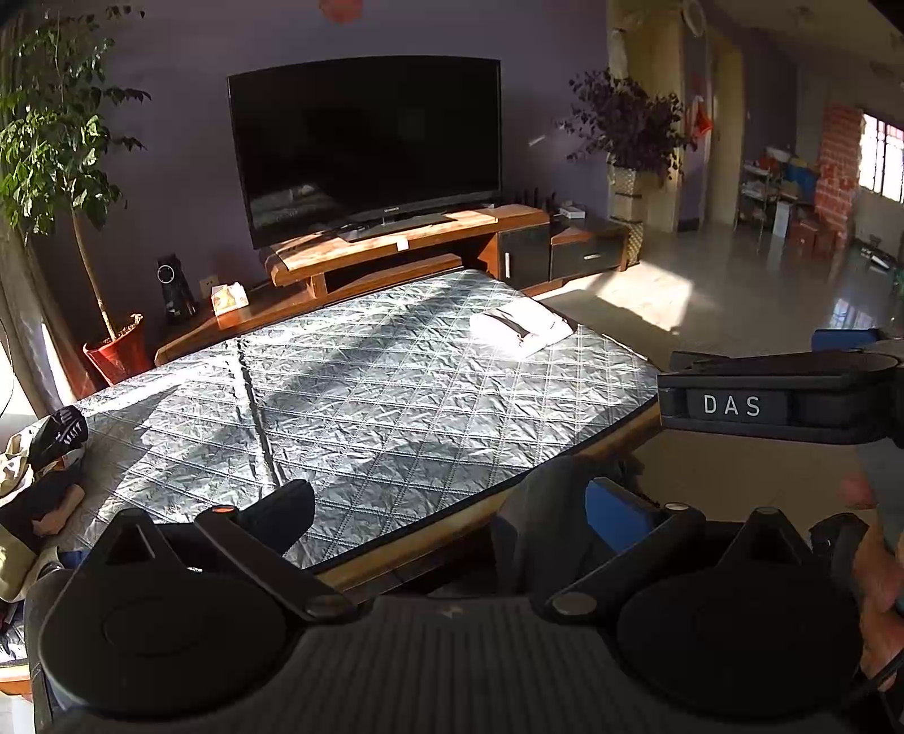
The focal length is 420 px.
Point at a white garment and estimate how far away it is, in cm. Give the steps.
Pixel: (522, 327)
Edge pixels: (484, 342), (557, 314)
Size in pixels = sqrt((557 - 484)^2 + (342 - 314)^2) = 78 px
Physical size: about 15.0 cm
Distance from the camera = focal length * physical size / size in pixels = 420 * 15.0 / 78 = 80.8 cm
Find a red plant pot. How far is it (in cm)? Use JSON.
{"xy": [124, 358], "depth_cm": 105.4}
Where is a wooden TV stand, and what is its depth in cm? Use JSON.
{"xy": [312, 271], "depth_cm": 128.7}
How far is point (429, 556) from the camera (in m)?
0.443
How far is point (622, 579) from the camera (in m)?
0.066
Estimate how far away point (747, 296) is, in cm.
192.5
